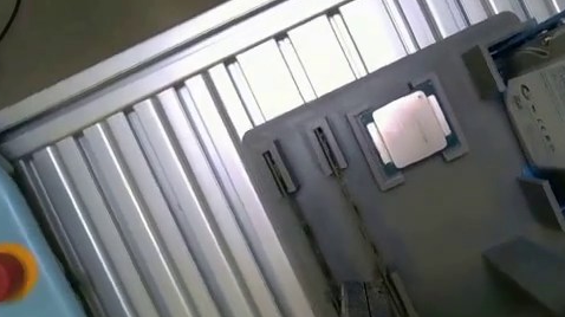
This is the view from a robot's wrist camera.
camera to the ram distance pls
Roughly 12.5 inches from the viewpoint.
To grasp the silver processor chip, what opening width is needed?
It measures about 2.0 inches.
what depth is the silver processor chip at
Somewhere near 12.0 inches.
